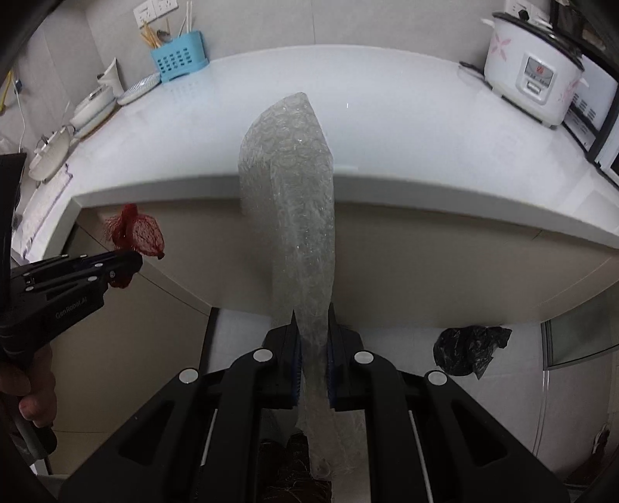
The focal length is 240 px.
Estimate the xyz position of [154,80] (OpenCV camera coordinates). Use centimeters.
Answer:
(-48.0, -51.3, 44.9)

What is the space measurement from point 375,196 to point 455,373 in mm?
889

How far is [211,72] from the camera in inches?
16.76

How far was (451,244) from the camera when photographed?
0.291 metres

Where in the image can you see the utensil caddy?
(178, 55)

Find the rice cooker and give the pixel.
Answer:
[535,73]

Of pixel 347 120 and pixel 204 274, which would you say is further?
pixel 204 274

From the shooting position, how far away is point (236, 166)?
21.7 cm

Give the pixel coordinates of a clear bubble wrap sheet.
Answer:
(293,201)

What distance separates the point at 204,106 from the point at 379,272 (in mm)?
413

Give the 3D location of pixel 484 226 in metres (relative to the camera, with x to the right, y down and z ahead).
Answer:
(0.211, -0.032, 0.242)

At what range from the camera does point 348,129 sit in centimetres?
23.4

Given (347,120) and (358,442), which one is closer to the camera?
(358,442)

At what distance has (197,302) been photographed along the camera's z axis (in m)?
0.804

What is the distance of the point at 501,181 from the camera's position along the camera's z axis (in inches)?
7.48

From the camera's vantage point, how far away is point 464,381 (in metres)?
0.752

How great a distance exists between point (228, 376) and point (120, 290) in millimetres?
594

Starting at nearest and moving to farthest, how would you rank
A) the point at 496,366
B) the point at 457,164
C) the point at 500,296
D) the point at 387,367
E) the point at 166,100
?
the point at 387,367
the point at 457,164
the point at 166,100
the point at 500,296
the point at 496,366

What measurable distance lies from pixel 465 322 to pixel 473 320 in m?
0.036

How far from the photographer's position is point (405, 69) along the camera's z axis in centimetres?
34.8
